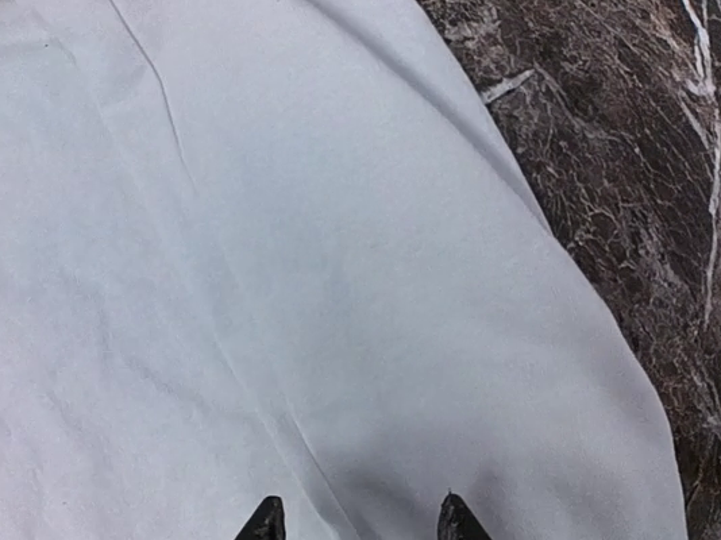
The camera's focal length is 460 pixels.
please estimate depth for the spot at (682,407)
12.9 centimeters.
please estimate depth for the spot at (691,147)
13.6 centimeters.
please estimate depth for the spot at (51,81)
11.9 centimeters.
